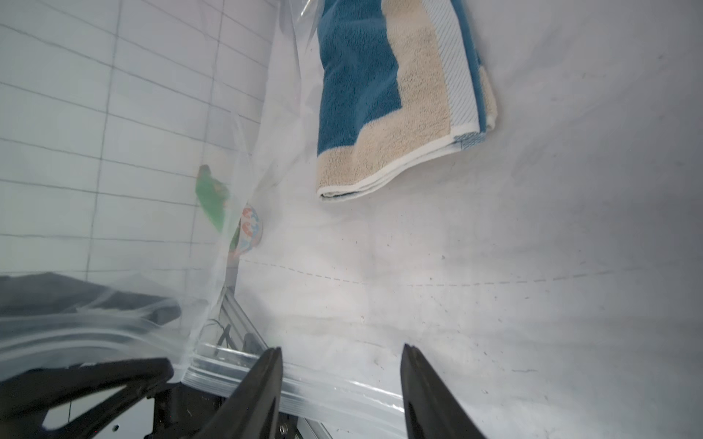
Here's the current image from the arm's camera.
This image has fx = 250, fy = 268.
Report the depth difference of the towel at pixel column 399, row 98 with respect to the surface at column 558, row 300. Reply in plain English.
It's 6.9 centimeters deeper.
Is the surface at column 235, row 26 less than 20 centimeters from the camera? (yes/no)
no
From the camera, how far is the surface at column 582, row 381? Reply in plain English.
Maybe 13.5 centimeters.
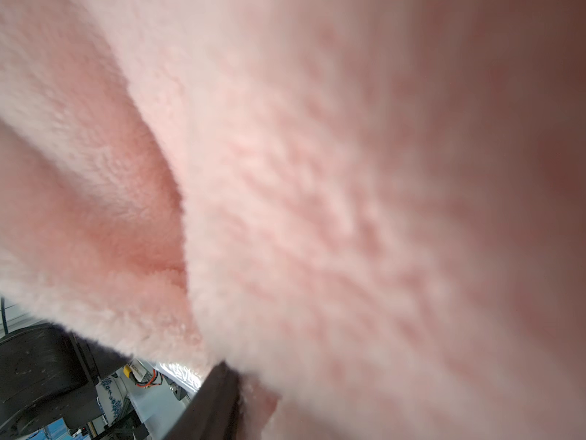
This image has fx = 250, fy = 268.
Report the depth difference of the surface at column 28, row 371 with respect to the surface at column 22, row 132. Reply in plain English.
It's 16.2 centimeters deeper.
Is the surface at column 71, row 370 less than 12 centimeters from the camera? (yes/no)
no
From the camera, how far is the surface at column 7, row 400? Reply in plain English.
Maybe 21.0 centimeters.
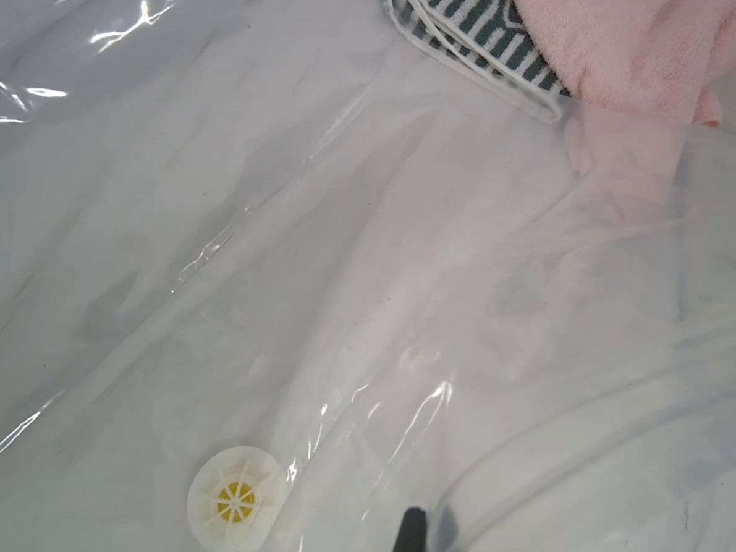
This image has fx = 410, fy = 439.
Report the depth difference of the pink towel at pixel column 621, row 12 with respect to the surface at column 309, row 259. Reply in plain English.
It's 4.8 centimeters deeper.
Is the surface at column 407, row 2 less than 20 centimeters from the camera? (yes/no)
no
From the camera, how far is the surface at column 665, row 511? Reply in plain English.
Maybe 27.0 centimeters.
